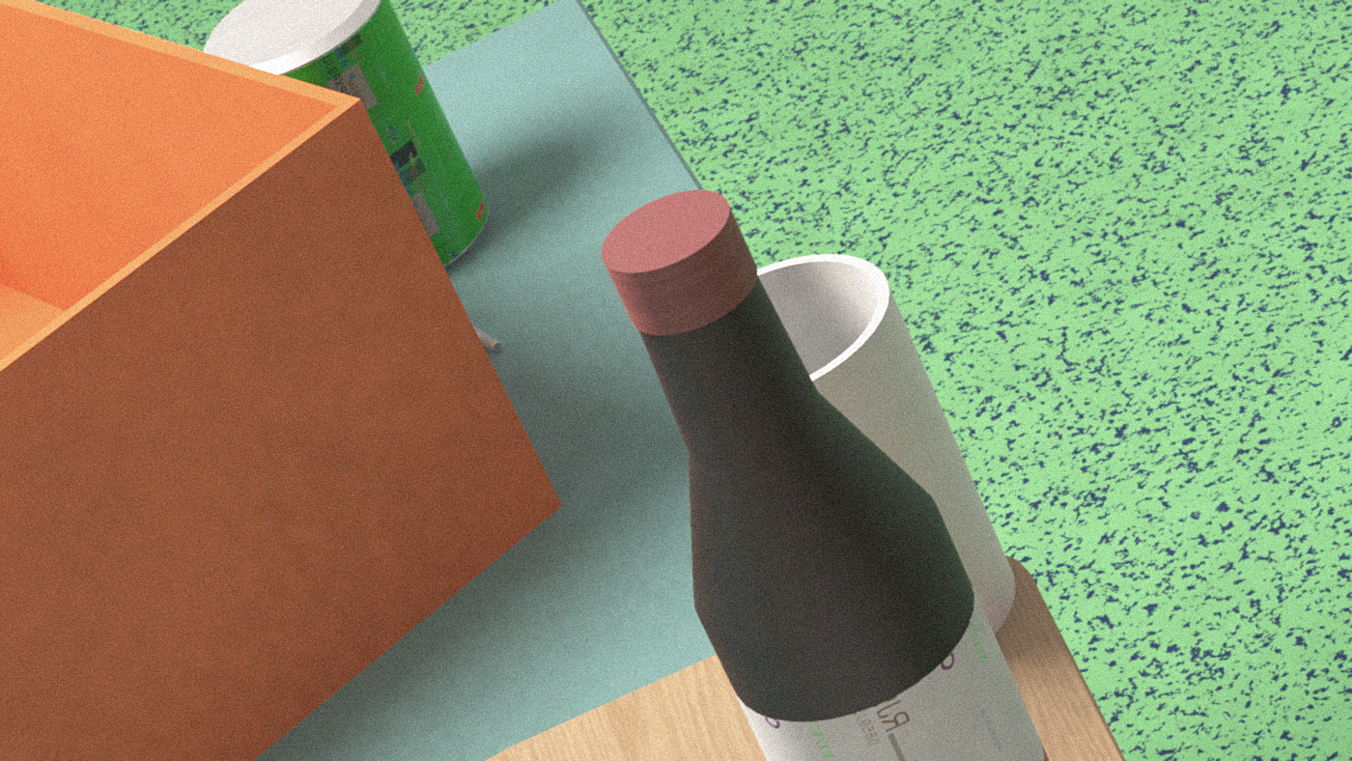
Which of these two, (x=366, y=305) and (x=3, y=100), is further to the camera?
(x=3, y=100)

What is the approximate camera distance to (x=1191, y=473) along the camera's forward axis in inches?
95.26

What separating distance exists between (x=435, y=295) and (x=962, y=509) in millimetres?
307

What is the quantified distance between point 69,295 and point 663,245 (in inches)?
31.94

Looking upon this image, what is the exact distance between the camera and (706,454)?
0.937 metres

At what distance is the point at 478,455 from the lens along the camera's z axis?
1.425 meters

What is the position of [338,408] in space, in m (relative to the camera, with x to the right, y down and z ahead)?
(-0.110, 0.009, 1.386)

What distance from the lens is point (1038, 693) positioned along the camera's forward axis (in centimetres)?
112.8

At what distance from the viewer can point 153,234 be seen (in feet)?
5.161

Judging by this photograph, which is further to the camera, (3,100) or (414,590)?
(3,100)

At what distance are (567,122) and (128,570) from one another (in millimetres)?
389

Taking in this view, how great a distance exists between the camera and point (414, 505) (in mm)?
1413

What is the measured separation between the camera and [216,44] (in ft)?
5.221

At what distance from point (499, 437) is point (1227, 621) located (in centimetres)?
94.5

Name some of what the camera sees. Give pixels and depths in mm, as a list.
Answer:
- bottle [806, 524]: 937 mm

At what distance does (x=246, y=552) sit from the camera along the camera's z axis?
137.7 centimetres

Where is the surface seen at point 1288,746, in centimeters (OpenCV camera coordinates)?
(31.6, 18.9, 219.1)

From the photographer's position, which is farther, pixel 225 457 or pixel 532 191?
pixel 532 191
